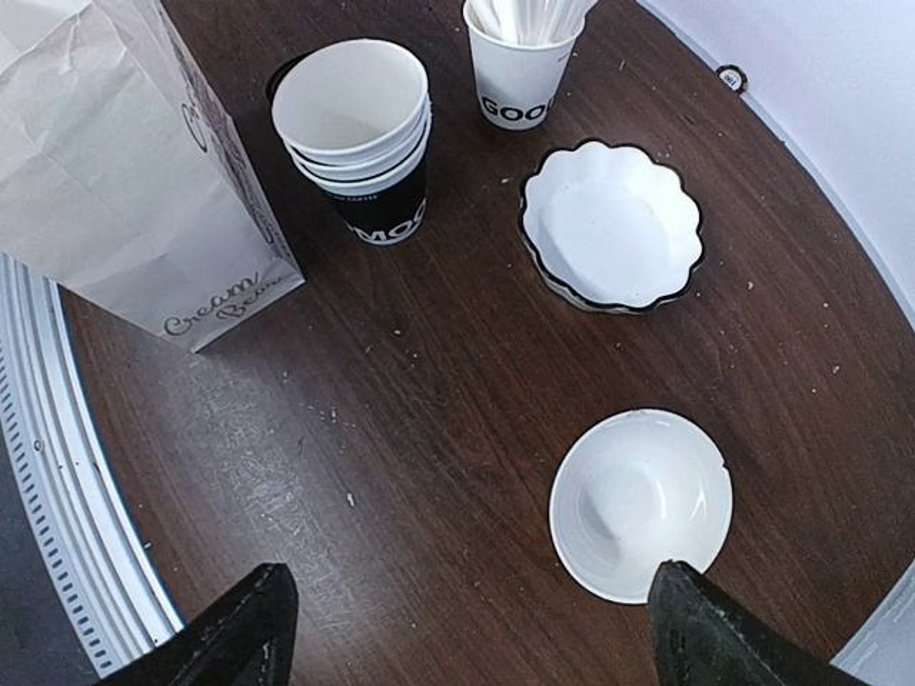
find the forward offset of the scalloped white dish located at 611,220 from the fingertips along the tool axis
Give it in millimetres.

About 308 mm, forward only.

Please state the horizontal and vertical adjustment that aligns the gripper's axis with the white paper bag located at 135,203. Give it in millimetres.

In the end effector's frame, pointing the fingers straight at the white paper bag located at 135,203 calls for a shift of 159 mm to the left and 71 mm up.

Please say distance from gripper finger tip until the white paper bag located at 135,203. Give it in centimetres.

Estimated at 22.1 cm.

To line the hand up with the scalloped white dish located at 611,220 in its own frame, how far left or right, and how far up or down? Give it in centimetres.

It's 11.3 cm to the right and 2.7 cm up.

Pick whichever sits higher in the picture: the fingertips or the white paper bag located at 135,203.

The white paper bag located at 135,203 is higher in the picture.

